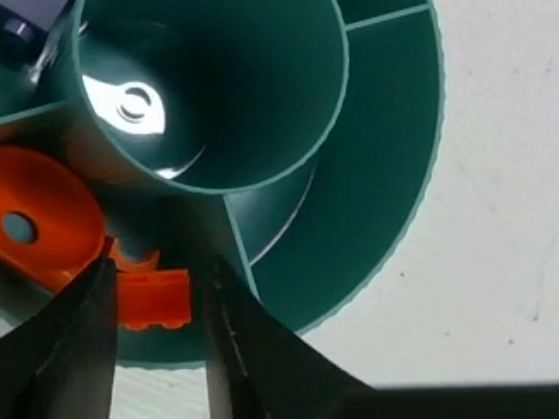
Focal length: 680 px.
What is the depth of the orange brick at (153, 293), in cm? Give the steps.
Actual size ≈ 1.1 cm
Opposite edges: (153, 272), (155, 325)
Size in pixels = √((155 − 153)² + (325 − 272)²) = 53 px
Depth = focal length × actual size / size in pixels = 680 × 1.1 / 53 = 14.1 cm
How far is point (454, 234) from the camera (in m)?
0.300
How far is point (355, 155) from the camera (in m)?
0.221
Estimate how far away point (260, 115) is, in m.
0.192
